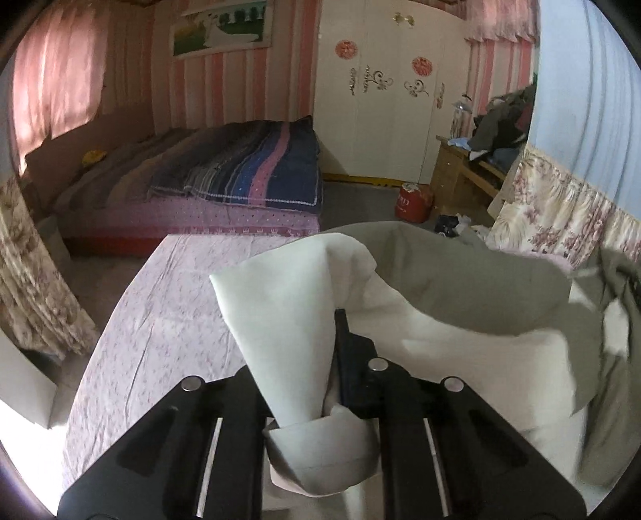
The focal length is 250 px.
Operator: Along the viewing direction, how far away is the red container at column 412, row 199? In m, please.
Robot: 1.90
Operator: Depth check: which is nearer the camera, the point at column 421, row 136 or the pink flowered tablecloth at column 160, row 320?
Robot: pink flowered tablecloth at column 160, row 320
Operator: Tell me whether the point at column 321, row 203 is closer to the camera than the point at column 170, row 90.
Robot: yes
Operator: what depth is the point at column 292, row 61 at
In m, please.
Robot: 2.14
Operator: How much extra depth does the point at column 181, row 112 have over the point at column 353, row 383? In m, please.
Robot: 2.31
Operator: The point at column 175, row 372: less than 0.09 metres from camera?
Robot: no
